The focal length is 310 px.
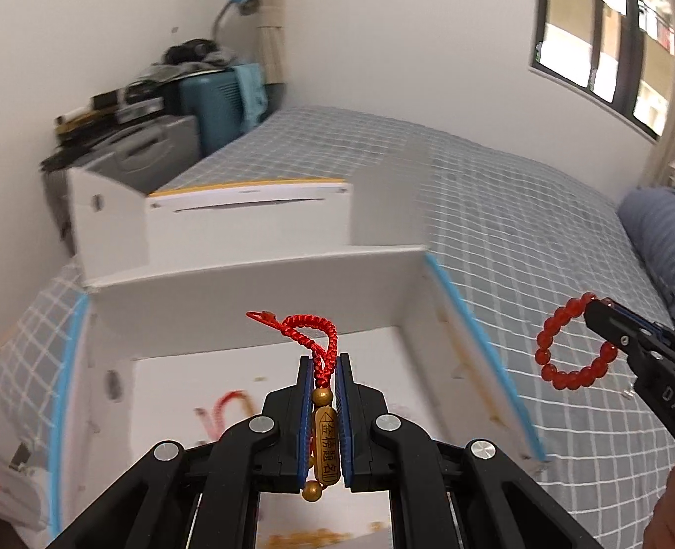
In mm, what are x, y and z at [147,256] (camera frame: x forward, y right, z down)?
(411, -296, -33)

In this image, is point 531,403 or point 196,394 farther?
point 531,403

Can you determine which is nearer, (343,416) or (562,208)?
(343,416)

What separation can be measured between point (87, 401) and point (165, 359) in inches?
5.09

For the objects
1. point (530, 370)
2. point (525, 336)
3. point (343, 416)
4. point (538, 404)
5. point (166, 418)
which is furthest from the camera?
point (525, 336)

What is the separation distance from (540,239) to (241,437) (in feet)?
2.665

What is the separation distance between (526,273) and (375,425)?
58.4 cm

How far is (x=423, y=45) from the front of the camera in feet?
2.906

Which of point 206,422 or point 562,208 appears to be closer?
point 206,422

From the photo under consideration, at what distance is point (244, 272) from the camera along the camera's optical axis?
255 millimetres

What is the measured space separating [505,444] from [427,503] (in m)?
0.207

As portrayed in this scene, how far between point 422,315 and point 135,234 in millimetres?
390

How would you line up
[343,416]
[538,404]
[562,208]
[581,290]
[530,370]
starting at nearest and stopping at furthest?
[343,416]
[538,404]
[530,370]
[581,290]
[562,208]

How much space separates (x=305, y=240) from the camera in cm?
49.1

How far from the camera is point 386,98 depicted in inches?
41.80

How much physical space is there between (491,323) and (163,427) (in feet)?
1.441

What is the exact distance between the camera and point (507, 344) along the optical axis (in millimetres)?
373

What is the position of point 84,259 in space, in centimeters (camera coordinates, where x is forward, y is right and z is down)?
(20.9, -23.1, -1.9)

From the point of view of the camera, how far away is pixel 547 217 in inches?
30.05

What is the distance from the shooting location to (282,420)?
79 mm

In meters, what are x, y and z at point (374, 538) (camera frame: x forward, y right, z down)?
(0.191, 0.036, 0.229)

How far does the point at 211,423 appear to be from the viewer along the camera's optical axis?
0.828ft

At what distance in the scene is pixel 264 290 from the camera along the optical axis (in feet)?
0.905
